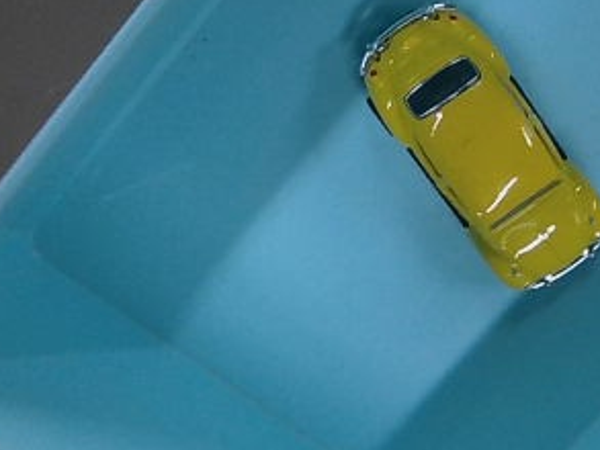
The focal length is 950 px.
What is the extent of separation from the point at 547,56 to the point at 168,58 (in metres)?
0.135

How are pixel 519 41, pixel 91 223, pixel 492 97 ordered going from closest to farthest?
pixel 492 97, pixel 519 41, pixel 91 223

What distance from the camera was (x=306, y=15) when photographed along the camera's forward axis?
33.1 cm

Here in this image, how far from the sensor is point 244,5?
33.0 centimetres

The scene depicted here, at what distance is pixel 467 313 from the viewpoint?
367 millimetres

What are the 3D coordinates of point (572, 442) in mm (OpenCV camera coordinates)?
(111, 89, 382)

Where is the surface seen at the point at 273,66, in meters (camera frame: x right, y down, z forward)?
(-0.009, -0.056, 0.337)

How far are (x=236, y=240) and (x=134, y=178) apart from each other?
0.043 metres

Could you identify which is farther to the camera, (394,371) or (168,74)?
(394,371)

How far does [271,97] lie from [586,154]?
119 millimetres

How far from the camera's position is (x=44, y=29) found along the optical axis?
13.39 inches

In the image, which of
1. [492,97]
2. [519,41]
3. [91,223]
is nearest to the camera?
[492,97]

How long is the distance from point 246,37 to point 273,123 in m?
0.032

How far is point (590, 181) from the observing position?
348 mm

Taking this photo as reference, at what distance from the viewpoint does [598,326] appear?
365 millimetres

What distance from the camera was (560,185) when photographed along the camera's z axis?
321mm

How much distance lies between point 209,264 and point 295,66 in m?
0.082

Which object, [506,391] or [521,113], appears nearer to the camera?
[521,113]

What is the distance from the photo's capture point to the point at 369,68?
1.053 ft

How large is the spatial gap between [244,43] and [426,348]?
0.450ft

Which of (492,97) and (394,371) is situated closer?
(492,97)

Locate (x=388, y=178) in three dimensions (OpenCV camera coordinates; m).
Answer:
(0.033, -0.017, 0.350)

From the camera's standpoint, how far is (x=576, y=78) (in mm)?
336
